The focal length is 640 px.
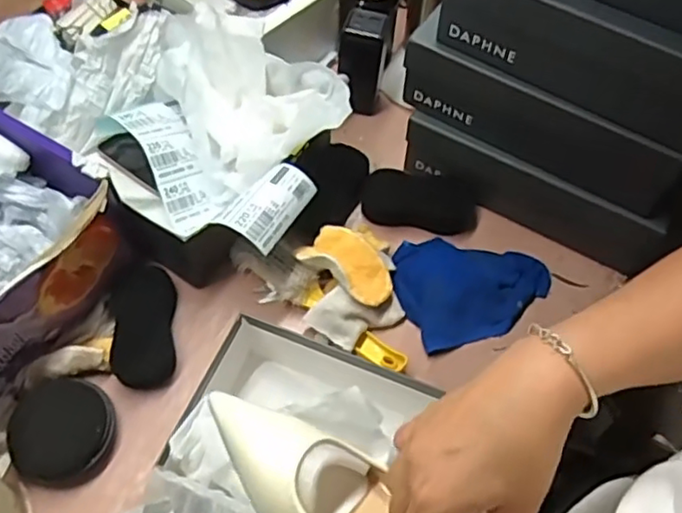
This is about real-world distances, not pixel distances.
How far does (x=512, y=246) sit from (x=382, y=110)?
0.26 meters

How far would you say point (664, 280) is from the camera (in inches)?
13.93

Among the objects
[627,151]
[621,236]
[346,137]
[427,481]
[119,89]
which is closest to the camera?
[427,481]

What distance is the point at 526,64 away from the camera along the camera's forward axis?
0.59 metres

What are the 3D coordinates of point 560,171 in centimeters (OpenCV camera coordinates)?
(23.0, -9.0, 66.2)

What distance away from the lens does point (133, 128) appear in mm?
677

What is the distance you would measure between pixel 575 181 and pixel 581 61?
151mm

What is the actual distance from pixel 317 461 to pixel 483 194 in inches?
17.29

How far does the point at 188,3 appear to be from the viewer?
2.538 feet

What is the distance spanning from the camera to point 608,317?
1.134ft

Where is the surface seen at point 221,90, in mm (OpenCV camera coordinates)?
(-138, -192, 728)

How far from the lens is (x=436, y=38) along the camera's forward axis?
25.22 inches

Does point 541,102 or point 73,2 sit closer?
point 541,102

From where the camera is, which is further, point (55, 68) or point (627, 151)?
point (55, 68)

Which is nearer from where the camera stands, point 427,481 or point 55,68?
point 427,481

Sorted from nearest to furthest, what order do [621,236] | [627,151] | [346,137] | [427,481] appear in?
[427,481], [627,151], [621,236], [346,137]

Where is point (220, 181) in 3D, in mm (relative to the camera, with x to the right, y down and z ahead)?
(-136, -85, 715)

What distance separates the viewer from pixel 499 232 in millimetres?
743

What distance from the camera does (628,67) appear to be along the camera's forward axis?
51.9 centimetres

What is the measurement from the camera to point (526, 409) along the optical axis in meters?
0.33

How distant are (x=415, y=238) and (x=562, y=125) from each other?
0.715 ft

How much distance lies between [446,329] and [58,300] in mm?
389

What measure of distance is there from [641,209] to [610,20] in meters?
0.21
